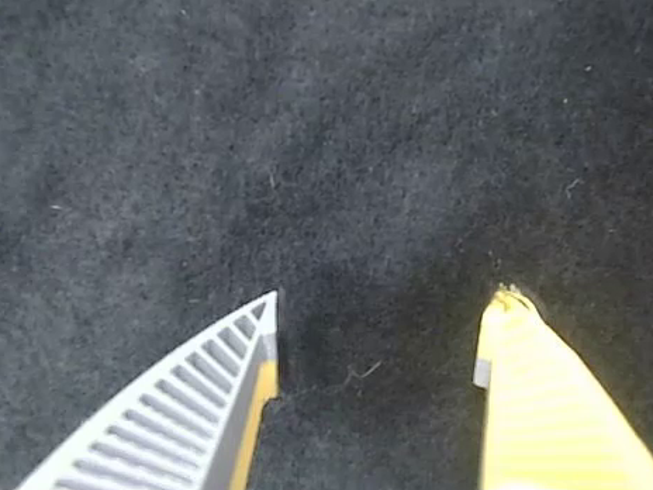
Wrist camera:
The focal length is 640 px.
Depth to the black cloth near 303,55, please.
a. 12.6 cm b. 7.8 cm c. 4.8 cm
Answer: a
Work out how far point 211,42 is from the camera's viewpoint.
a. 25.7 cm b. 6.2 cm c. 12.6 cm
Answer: c
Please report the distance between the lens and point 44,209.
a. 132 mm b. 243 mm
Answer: a
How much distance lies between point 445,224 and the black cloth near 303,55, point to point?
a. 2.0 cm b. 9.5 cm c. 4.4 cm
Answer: c
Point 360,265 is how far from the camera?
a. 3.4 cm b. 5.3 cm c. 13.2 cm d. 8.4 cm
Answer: c
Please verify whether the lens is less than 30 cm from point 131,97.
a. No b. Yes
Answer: b
